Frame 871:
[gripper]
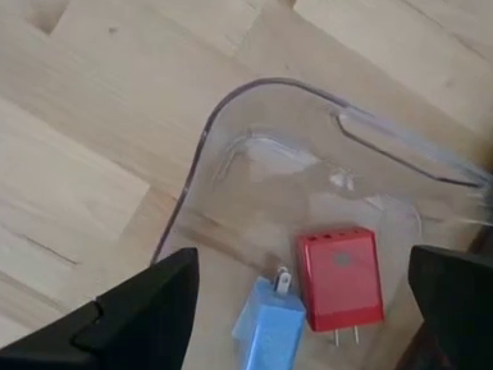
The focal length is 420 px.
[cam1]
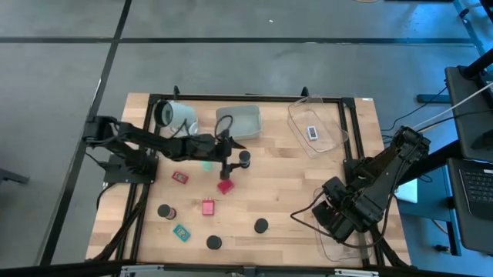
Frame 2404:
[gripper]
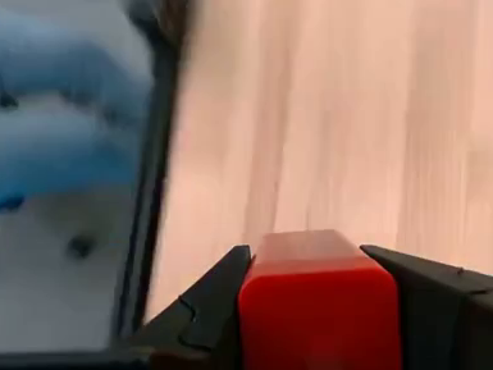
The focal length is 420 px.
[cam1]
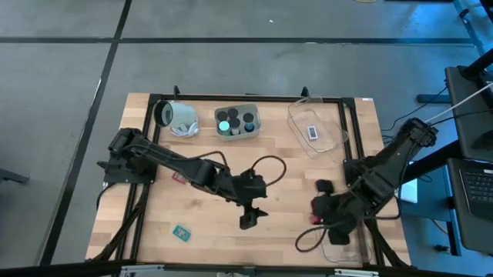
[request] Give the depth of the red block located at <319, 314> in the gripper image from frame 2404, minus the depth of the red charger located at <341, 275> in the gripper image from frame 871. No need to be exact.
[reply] -7 in
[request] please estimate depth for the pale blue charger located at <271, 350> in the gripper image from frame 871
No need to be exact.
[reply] 9 in
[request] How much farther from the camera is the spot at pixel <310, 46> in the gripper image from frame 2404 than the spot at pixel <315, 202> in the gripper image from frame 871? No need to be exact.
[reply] 3 in
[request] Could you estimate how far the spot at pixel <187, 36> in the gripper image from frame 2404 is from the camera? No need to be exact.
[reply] 15 in
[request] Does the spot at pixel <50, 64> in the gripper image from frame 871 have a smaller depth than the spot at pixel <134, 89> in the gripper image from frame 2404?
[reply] yes
